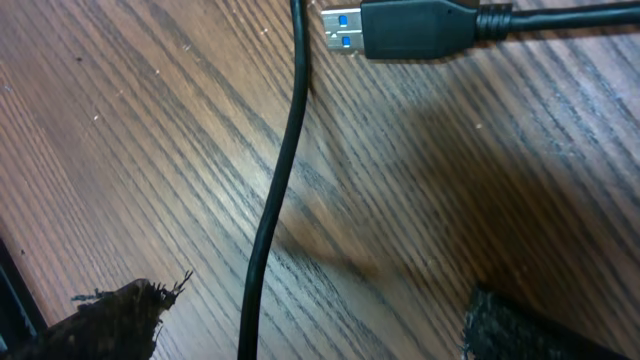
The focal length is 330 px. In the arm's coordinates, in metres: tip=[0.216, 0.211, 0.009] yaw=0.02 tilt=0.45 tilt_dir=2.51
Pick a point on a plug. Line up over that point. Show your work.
Plug: at (401, 28)
Going straight down, the gripper lands at: (338, 268)
Offset right in the picture: about 0.020 m
Offset up in the picture: about 0.076 m
Picture right, in the arm's axes = (cos(yaw), sin(yaw)) = (cos(0.02), sin(0.02)) = (1.000, 0.020)
Picture up, in the arm's axes = (-sin(yaw), cos(yaw)) = (-0.020, 1.000)
Move = offset right * picture right + offset up * picture up = 0.020 * (1.000, 0.020) + 0.076 * (-0.020, 1.000) = (0.018, 0.076) m
Goal = tip + move = (0.216, 0.211) + (0.018, 0.076) = (0.234, 0.287) m
Length of the move = sqrt(0.018^2 + 0.076^2) = 0.078 m
Lined up before moving (within 0.02 m)? 0.078 >= 0.02, so no
